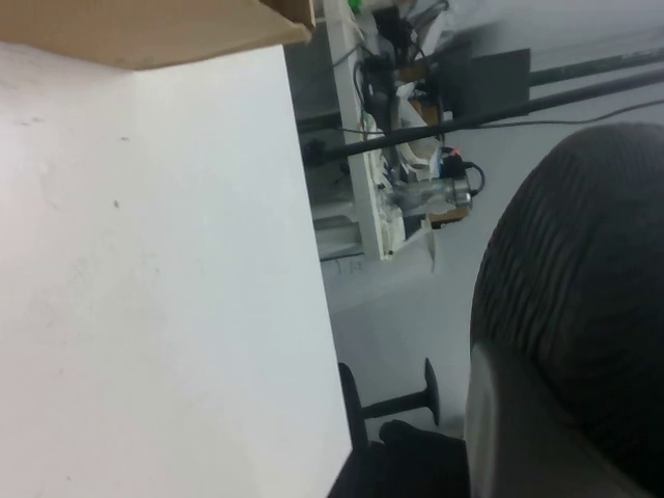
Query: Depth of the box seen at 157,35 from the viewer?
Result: Somewhere near 13.0 inches.
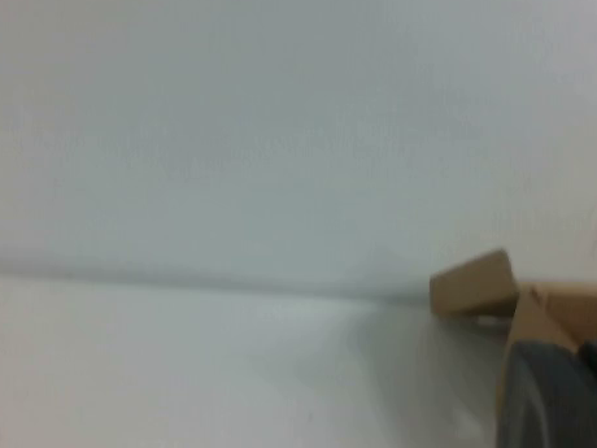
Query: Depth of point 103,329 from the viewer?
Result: Somewhere near 29.6 inches.
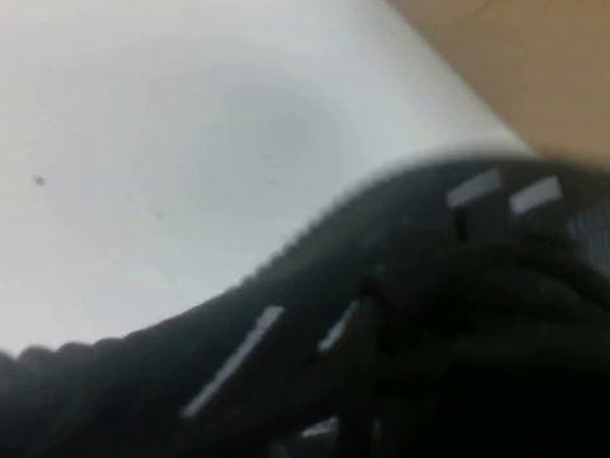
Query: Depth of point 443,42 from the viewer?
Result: Somewhere near 12.1 inches.
